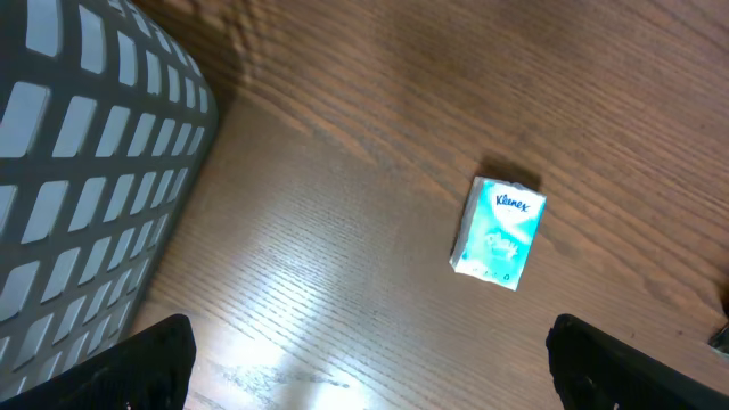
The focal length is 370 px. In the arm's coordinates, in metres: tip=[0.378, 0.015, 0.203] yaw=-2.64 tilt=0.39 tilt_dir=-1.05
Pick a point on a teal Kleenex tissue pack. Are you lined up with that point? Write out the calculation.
Teal Kleenex tissue pack: pixel (505, 206)
Going straight down, the gripper lands at: (368, 228)
Error right in the image ≈ 0.100 m
Error up in the image ≈ 0.022 m
Image right, in the arm's axes = (cos(yaw), sin(yaw)) = (cos(-2.64), sin(-2.64)) = (-0.877, -0.481)
Image up, in the arm's axes = (-sin(yaw), cos(yaw)) = (0.481, -0.877)
Move = error right × image right + error up × image up = 0.100 × (-0.877, -0.481) + 0.022 × (0.481, -0.877) = (-0.077, -0.067) m
Target = tip + move = (0.378, 0.015) + (-0.077, -0.067) = (0.301, -0.052) m
Distance to move = √((-0.077)² + (-0.067)²) = 0.102 m
Lined up (within 0.02 m)? 0.102 ≥ 0.02, so no
